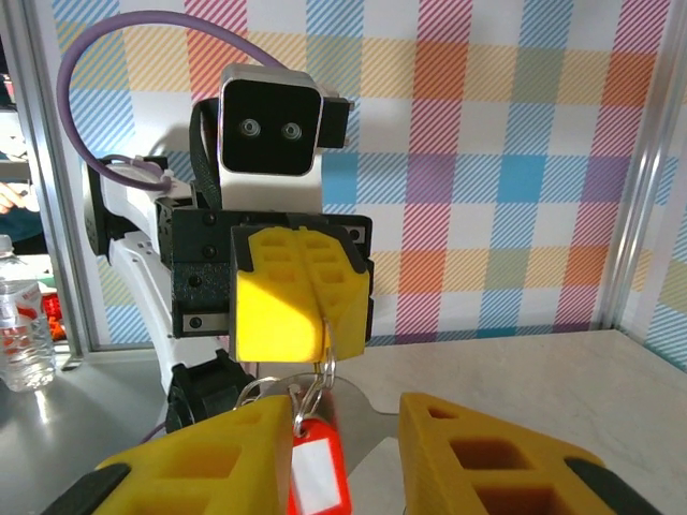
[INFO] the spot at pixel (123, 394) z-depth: 61.7 cm
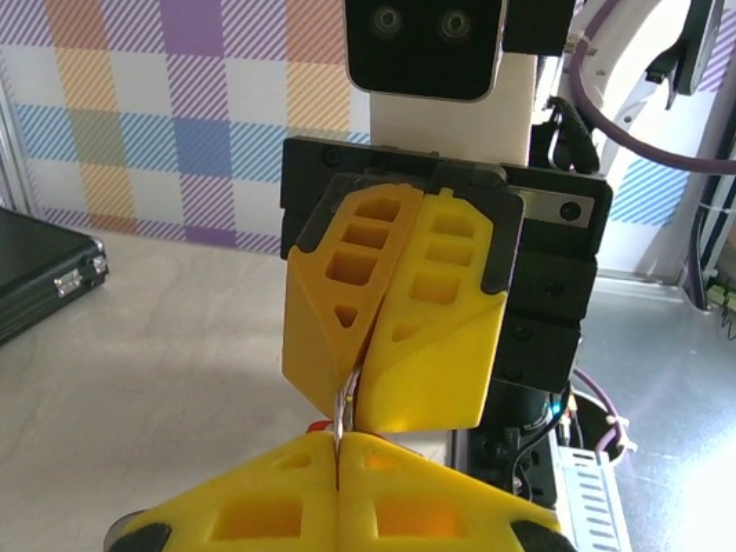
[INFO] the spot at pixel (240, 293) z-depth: 67.8 cm
